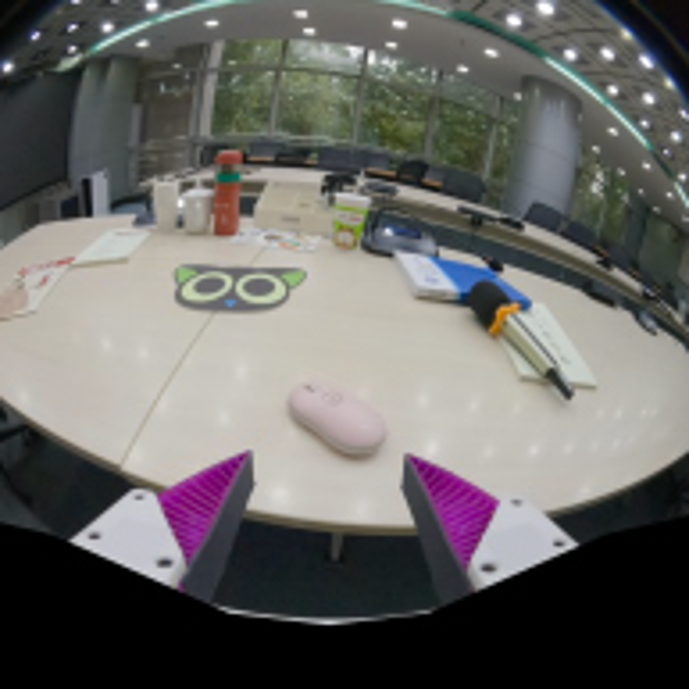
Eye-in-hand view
<question>Compute the depth of pixel [387, 273] in camera coordinates. Use metres. Just the number.</question>
<answer>0.665</answer>
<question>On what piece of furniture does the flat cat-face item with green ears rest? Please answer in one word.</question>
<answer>Table</answer>
<question>Does the pale pink mouse at [337, 419] lie farther from the camera than pixel [522, 123]?</question>
<answer>no</answer>
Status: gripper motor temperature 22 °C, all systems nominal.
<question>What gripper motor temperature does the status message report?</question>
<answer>22 °C</answer>
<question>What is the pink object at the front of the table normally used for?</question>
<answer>It is normally used to move the pointer and click on items on a computer.</answer>
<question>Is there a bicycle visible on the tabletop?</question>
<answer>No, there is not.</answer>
